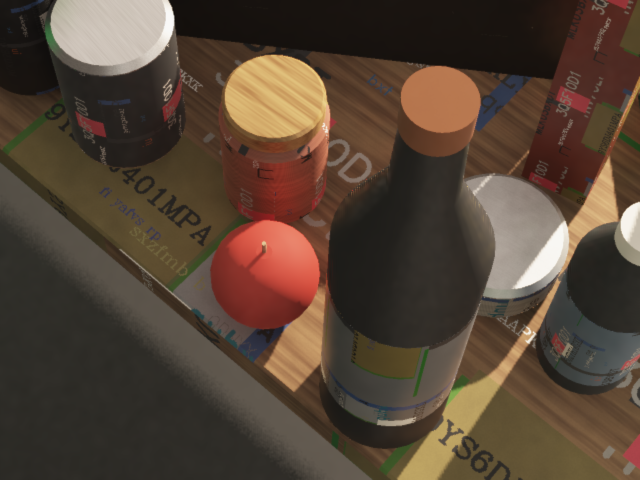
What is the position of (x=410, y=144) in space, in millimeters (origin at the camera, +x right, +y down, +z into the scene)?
(34, -36, 475)

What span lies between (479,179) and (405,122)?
300 mm

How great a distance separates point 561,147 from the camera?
75.5 cm

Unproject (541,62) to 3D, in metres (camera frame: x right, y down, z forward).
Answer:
(0.146, -0.117, 0.824)

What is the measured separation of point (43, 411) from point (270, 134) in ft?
3.15

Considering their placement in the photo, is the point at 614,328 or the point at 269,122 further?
the point at 269,122

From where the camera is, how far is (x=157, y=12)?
2.361 ft

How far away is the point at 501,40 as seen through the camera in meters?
0.81

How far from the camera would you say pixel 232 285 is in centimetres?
70.7

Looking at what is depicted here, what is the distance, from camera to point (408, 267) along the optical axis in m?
0.53

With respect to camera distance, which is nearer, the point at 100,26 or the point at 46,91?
the point at 100,26

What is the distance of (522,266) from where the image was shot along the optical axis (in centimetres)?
73.4

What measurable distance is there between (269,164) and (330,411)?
0.14m

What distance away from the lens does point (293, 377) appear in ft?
2.41

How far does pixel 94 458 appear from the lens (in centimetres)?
153.4

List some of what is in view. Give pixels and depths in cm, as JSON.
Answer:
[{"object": "jar", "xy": [274, 138], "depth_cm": 69.5}]

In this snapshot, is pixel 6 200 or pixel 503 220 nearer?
pixel 503 220

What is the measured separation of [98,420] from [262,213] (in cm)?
86.2
